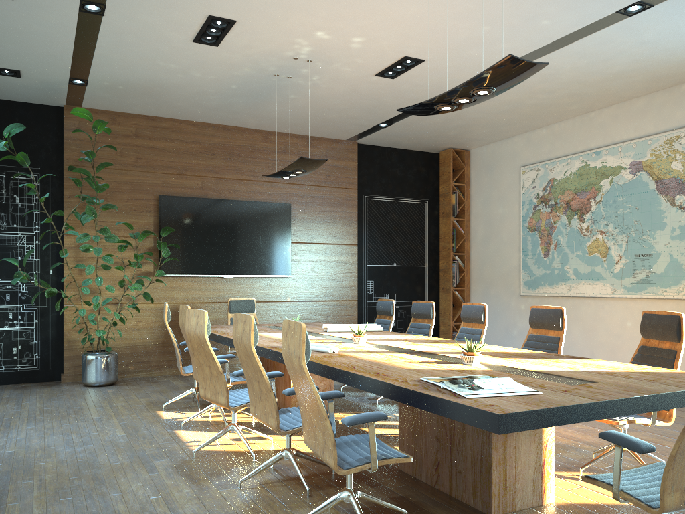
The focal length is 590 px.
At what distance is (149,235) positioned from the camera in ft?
27.7

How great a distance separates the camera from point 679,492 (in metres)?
2.38

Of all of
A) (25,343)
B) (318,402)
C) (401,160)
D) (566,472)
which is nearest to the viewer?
(318,402)

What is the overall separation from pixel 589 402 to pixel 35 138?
307 inches

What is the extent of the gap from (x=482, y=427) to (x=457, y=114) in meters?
6.77

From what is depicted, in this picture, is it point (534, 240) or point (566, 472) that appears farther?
point (534, 240)

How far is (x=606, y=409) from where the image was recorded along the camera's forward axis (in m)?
2.62

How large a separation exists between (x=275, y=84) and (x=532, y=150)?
435cm

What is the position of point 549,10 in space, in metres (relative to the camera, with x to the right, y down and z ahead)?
(1.82, -2.40, 5.20)

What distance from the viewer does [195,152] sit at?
28.7 feet

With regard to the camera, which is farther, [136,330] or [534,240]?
[534,240]

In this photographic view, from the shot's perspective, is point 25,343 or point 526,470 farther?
point 25,343

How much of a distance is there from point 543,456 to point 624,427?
37.6 inches

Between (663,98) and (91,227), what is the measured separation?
7586mm

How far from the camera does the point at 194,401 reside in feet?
21.8

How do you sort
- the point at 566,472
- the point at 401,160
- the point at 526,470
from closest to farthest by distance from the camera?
the point at 526,470, the point at 566,472, the point at 401,160

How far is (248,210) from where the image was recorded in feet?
29.6

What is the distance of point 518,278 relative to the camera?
9525mm

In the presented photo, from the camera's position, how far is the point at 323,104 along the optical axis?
25.9 ft

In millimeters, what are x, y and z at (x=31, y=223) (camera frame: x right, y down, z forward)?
(-4119, -811, 7855)

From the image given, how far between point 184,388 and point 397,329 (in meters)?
4.23

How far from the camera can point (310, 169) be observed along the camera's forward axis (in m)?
6.37

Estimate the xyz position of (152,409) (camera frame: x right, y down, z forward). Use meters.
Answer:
(-1.99, 1.31, 6.19)
